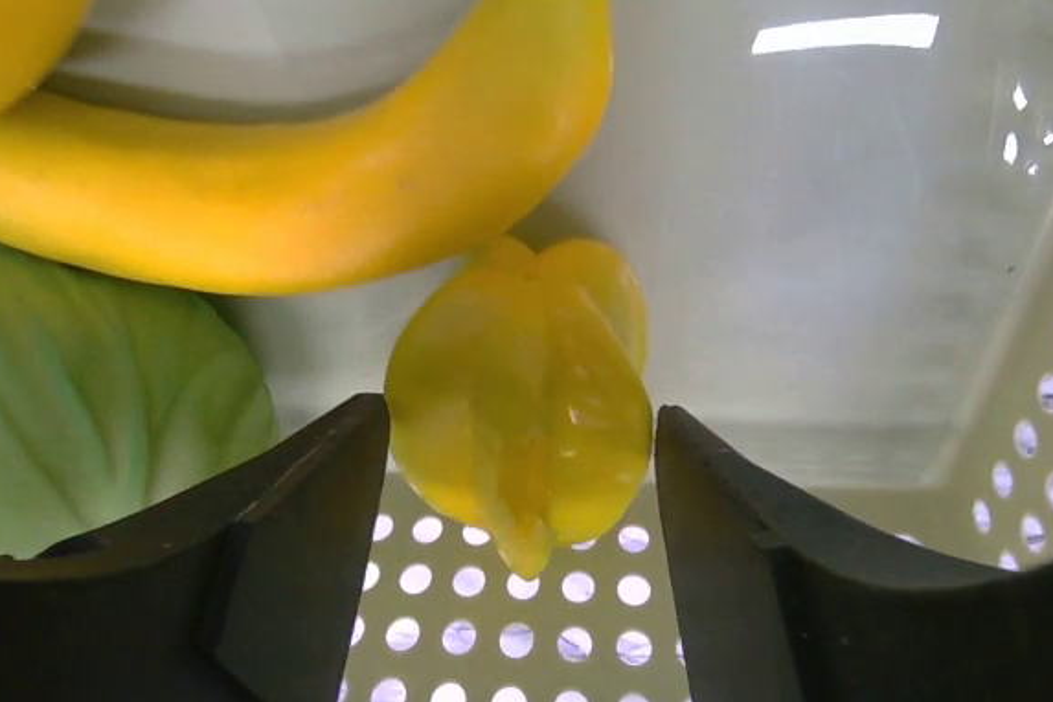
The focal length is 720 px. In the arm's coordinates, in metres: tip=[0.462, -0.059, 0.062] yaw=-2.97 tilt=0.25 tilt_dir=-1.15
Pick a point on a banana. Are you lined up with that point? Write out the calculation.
Banana: at (384, 188)
Going straight down, the gripper lands at: (516, 421)
Offset right in the picture ≈ -0.022 m
Offset up in the picture ≈ 0.049 m
Picture right, in the arm's axes = (cos(yaw), sin(yaw)) = (cos(-2.97), sin(-2.97)) = (-0.985, -0.171)
Picture up, in the arm's axes = (-sin(yaw), cos(yaw)) = (0.171, -0.985)
Move = offset right × picture right + offset up × picture up = -0.022 × (-0.985, -0.171) + 0.049 × (0.171, -0.985) = (0.030, -0.045) m
New position = tip + move = (0.462, -0.059) + (0.030, -0.045) = (0.492, -0.104) m
Length of the move = √(0.030² + (-0.045)²) = 0.054 m
Lined up (within 0.02 m)? 0.054 ≥ 0.02, so no
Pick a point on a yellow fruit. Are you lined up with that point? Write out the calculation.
Yellow fruit: at (515, 390)
Going straight down, the gripper lands at: (516, 421)
Offset right in the picture ≈ 0.002 m
Offset up in the picture ≈ 0.019 m
Picture right, in the arm's axes = (cos(yaw), sin(yaw)) = (cos(-2.97), sin(-2.97)) = (-0.985, -0.171)
Picture up, in the arm's axes = (-sin(yaw), cos(yaw)) = (0.171, -0.985)
Move = offset right × picture right + offset up × picture up = 0.002 × (-0.985, -0.171) + 0.019 × (0.171, -0.985) = (0.001, -0.019) m
New position = tip + move = (0.462, -0.059) + (0.001, -0.019) = (0.463, -0.078) m
Length of the move = √(0.001² + (-0.019)²) = 0.019 m
Lined up (within 0.02 m)? 0.019 < 0.02, so yes
